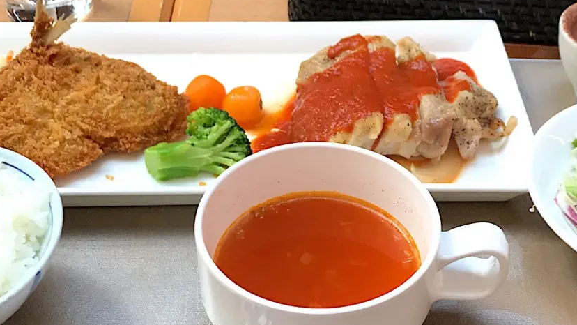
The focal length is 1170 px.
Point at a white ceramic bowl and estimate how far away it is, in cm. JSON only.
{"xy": [344, 322], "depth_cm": 49.2}
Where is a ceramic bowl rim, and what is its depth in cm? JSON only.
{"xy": [318, 312], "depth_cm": 48.8}
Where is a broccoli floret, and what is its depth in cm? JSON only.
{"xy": [200, 147], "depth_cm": 62.7}
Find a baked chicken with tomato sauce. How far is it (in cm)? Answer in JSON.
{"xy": [393, 100], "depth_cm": 64.8}
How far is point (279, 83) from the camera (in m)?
0.700
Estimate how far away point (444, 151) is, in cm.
64.3
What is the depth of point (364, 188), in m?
0.568
